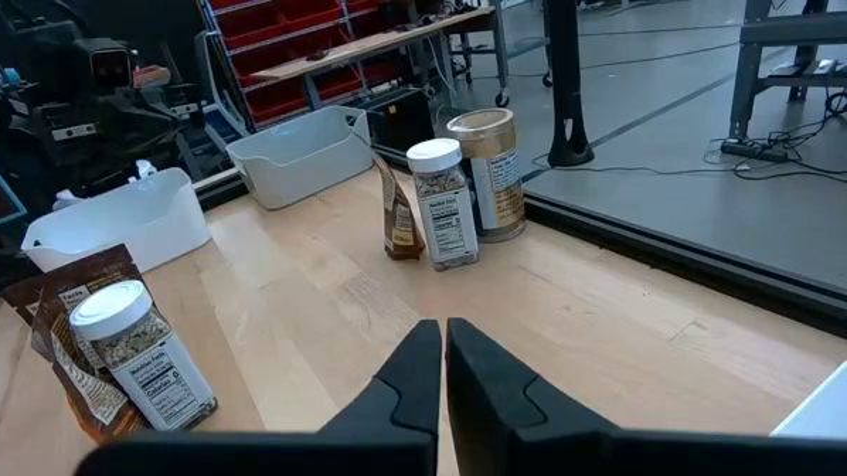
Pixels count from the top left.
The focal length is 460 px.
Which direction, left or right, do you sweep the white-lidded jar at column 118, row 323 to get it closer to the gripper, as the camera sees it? right
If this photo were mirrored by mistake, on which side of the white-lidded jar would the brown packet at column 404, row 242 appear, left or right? left
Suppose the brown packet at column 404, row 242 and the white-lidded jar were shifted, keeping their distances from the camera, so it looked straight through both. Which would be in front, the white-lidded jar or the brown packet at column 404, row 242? the white-lidded jar
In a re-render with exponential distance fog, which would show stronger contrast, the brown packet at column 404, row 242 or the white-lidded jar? the white-lidded jar
